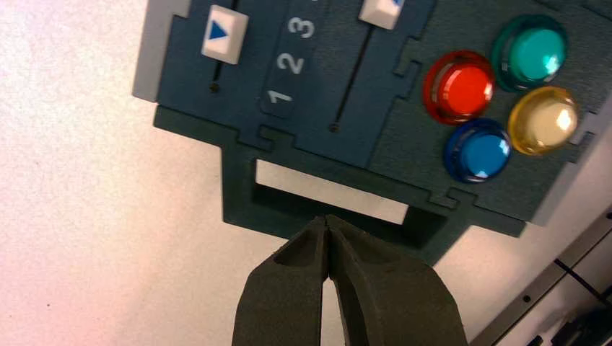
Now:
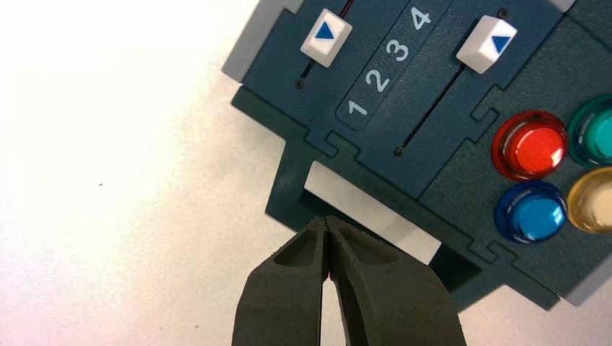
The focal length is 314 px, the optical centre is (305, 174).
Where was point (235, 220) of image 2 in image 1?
[36, 180]
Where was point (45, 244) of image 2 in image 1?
out of view
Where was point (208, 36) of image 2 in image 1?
out of view
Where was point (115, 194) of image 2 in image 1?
out of view
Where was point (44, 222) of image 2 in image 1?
out of view
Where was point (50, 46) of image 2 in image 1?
out of view
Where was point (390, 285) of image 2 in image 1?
on the gripper
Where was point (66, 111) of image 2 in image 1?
out of view
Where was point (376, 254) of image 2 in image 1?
on the gripper
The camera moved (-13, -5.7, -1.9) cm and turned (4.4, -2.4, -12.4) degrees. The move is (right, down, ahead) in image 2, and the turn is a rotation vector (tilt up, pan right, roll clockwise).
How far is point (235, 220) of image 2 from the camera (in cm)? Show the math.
Same point in image 1: (36, 180)
Lens distortion: small
Without the rotation = (36, 180) rotated by (-4.4, 2.4, 12.4) degrees = (61, 149)
Disparity in x = 61 - 235 = -174 px
Pixels from centre = 61 - 305 = -244 px
Depth = (focal length × move right - pixels from centre × move ahead) / disparity = (314 × (-13) - (-244) × (-1.9)) / (-174) = (-4082 - 463.6) / (-174) = -4545.6 / (-174) = 26.1 cm
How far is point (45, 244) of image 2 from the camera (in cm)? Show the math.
Same point in image 1: out of view, so can't triangulate
Estimated depth ≈ 26.6 cm
